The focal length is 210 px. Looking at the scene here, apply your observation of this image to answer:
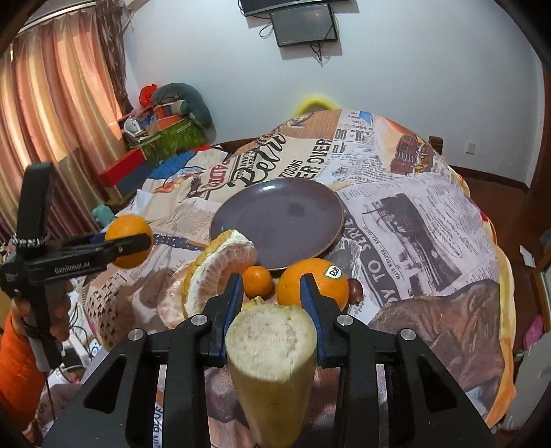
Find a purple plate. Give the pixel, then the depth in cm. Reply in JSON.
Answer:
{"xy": [276, 221], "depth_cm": 31.8}

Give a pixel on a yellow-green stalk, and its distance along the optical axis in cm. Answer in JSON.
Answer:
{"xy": [272, 345], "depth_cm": 6.5}

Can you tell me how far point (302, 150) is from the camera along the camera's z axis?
0.526m

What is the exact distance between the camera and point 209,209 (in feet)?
1.226

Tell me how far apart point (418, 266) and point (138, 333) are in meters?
0.267

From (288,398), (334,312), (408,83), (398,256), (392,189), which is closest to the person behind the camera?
(288,398)

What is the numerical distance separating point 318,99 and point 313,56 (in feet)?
1.061

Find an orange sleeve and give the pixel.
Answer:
(21, 345)

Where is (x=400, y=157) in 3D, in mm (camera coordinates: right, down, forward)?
(310, -169, 416)

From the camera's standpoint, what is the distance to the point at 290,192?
13.99 inches

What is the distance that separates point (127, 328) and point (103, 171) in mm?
1085

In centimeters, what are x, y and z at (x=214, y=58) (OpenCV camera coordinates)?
(-42.8, -131.8, 121.5)

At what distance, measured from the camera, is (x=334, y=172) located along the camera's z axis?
41.5 centimetres

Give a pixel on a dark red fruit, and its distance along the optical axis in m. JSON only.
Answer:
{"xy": [355, 288], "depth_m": 0.189}

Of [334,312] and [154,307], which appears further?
[154,307]

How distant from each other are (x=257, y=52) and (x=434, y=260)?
160.7cm

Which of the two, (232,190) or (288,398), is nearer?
(288,398)

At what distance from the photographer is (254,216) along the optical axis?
1.094ft

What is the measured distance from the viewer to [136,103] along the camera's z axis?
1.593m

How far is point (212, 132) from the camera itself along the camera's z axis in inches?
67.23

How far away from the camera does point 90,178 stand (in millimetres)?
1312

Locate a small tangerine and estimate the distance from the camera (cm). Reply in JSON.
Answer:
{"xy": [257, 281], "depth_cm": 21.2}

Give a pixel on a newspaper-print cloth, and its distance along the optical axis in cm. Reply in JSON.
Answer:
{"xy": [413, 224], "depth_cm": 25.7}
